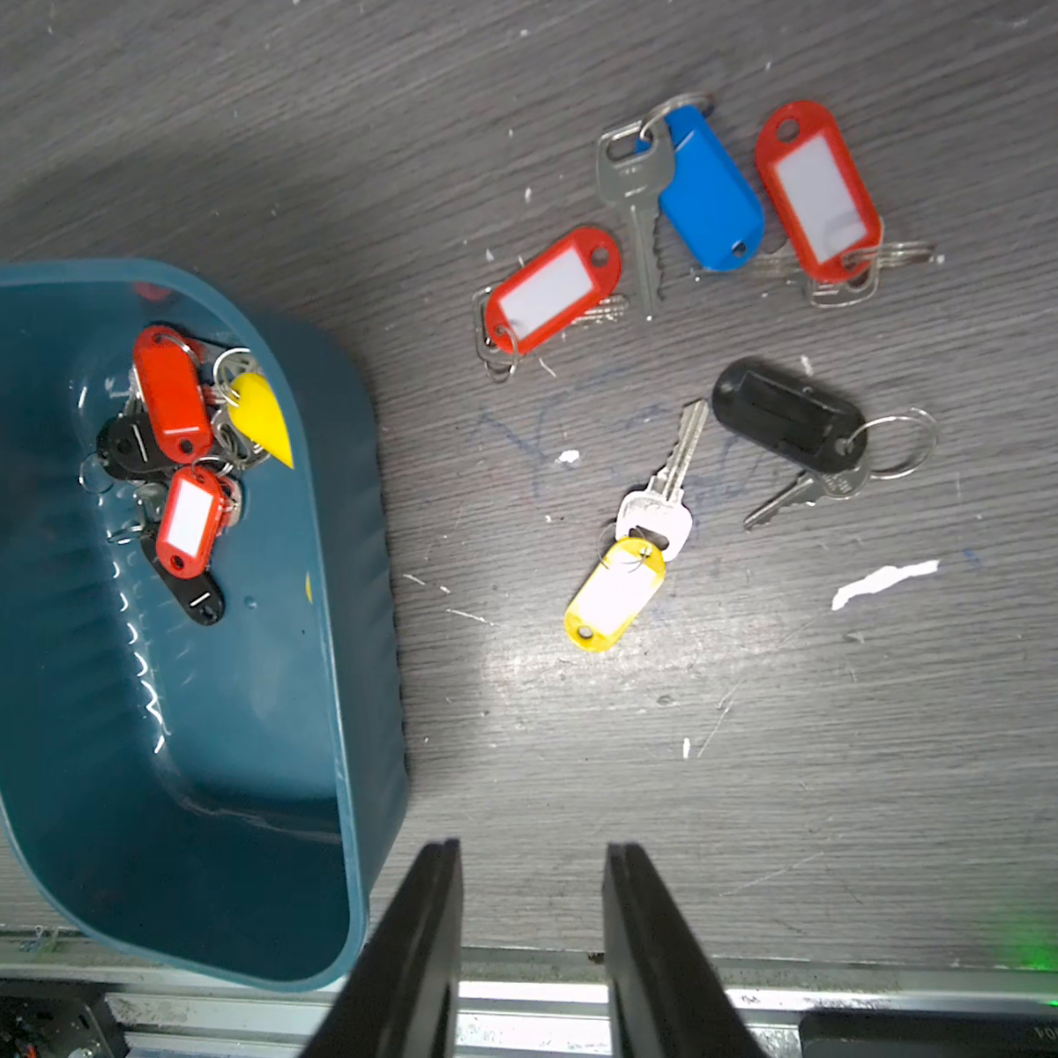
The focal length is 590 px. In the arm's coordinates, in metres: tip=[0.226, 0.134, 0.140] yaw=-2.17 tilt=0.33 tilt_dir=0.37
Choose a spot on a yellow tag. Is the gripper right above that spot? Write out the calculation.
Yellow tag: at (623, 582)
Where the gripper would land: (651, 583)
Error right in the picture ≈ -0.009 m
Error up in the picture ≈ 0.000 m
Picture right, in the arm's axes = (cos(yaw), sin(yaw)) = (cos(-2.17), sin(-2.17)) = (-0.564, -0.826)
Picture up, in the arm's axes = (-sin(yaw), cos(yaw)) = (0.826, -0.564)
Move = error right · picture right + error up · picture up = -0.009 · (-0.564, -0.826) + 0.000 · (0.826, -0.564) = (0.005, 0.007) m
Target = tip + move = (0.226, 0.134) + (0.005, 0.007) = (0.231, 0.141) m
Length of the move = √(0.005² + 0.007²) = 0.009 m
Lined up (within 0.02 m)? 0.009 < 0.02, so yes
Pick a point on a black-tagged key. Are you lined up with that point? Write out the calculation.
Black-tagged key: at (771, 406)
Where the gripper would land: (651, 583)
Error right in the picture ≈ 0.035 m
Error up in the picture ≈ 0.060 m
Picture right, in the arm's axes = (cos(yaw), sin(yaw)) = (cos(-2.17), sin(-2.17)) = (-0.564, -0.826)
Picture up, in the arm's axes = (-sin(yaw), cos(yaw)) = (0.826, -0.564)
Move = error right · picture right + error up · picture up = 0.035 · (-0.564, -0.826) + 0.060 · (0.826, -0.564) = (0.030, -0.063) m
Target = tip + move = (0.226, 0.134) + (0.030, -0.063) = (0.256, 0.071) m
Length of the move = √(0.030² + (-0.063)²) = 0.070 m
Lined up (within 0.02 m)? 0.070 ≥ 0.02, so no
